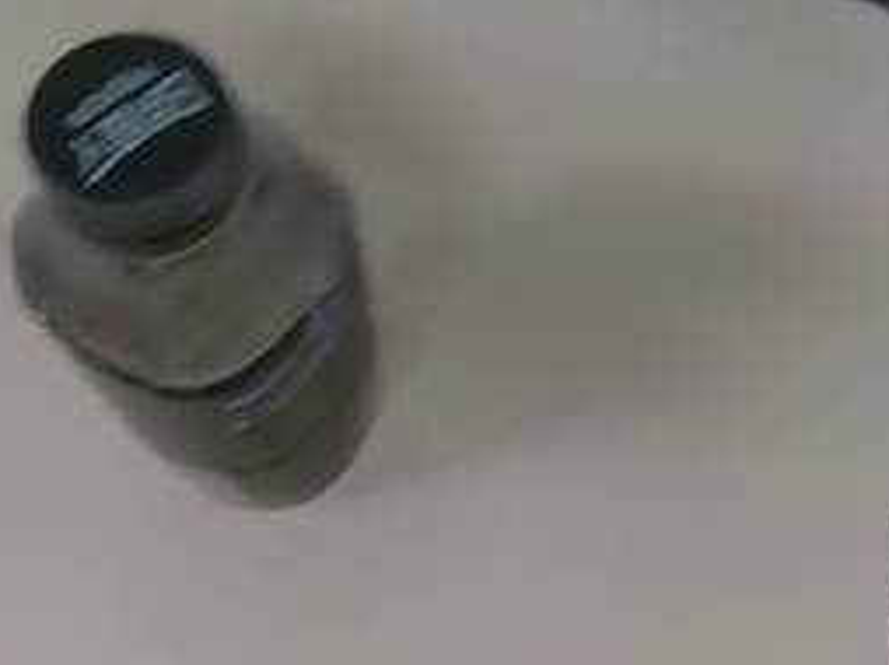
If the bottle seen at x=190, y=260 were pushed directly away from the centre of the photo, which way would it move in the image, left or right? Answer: left
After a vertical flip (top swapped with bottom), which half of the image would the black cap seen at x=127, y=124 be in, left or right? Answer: left
